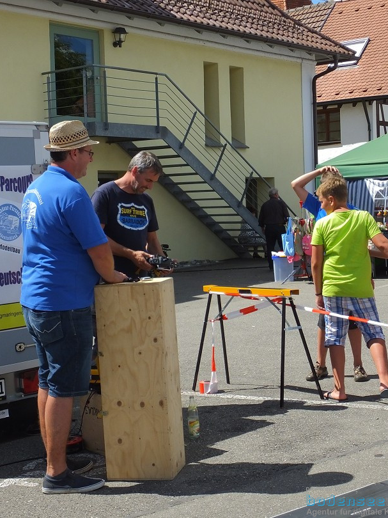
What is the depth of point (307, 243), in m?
15.27
